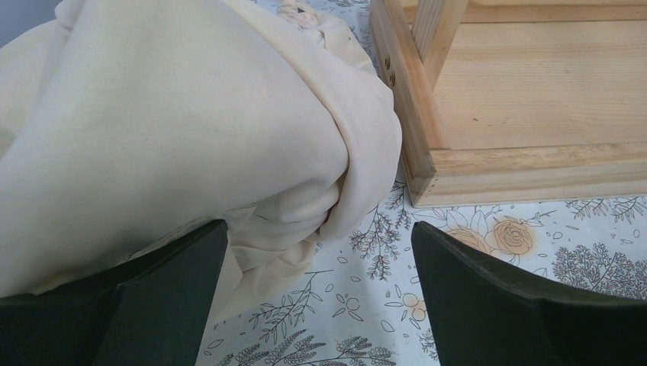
Tell me how much more distant the surface at [428, 159] is than the beige cloth at [152, 114]. I need it in inches. Roughly 4.6 inches farther from the camera.
Tell me how much more distant the surface at [600, 162] is than the surface at [296, 217]. I need it in inches. Roughly 2.2 inches farther from the camera.
Tell me how much more distant the surface at [420, 197] is than the surface at [274, 62]. I need it in inches. Roughly 4.7 inches farther from the camera.
